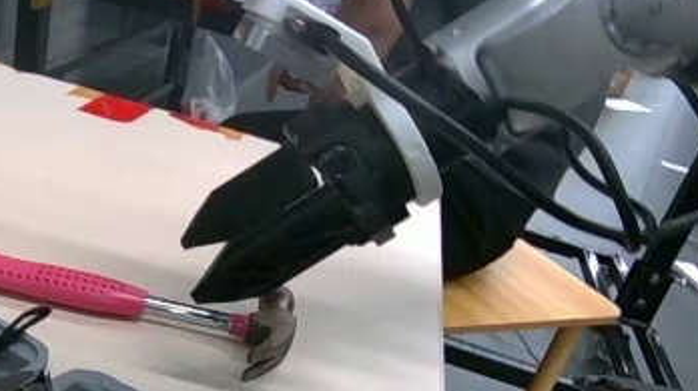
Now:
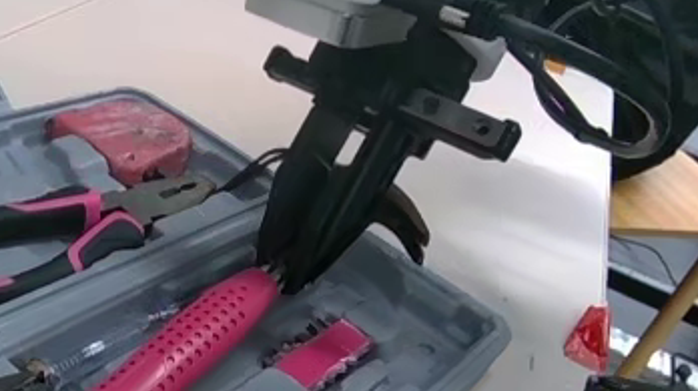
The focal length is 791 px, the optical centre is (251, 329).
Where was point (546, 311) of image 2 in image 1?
out of view
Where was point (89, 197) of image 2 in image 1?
out of view
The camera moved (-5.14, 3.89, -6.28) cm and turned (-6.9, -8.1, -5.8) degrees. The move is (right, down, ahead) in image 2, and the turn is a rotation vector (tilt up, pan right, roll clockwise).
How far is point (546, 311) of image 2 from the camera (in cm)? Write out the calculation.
Match in image 1: out of view, so can't triangulate
Depth by eye: about 39.4 cm
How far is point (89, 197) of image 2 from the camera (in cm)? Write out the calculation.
Match in image 1: out of view, so can't triangulate
Depth by eye: about 33.9 cm
